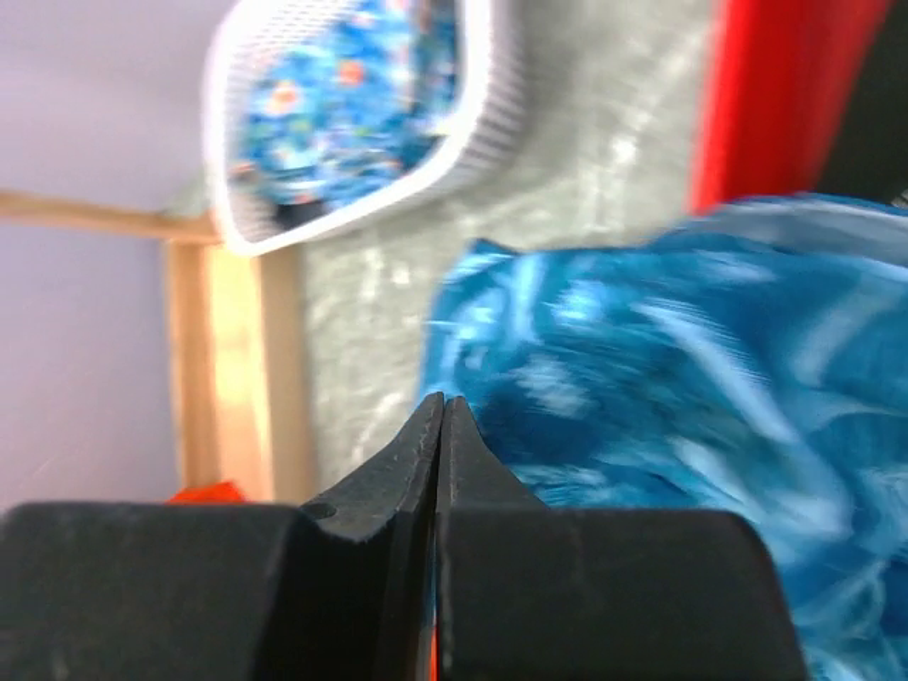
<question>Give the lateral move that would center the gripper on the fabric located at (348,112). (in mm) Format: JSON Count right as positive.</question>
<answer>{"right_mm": -105}</answer>
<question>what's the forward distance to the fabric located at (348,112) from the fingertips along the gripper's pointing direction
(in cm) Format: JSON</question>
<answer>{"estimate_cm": 40.1}</answer>
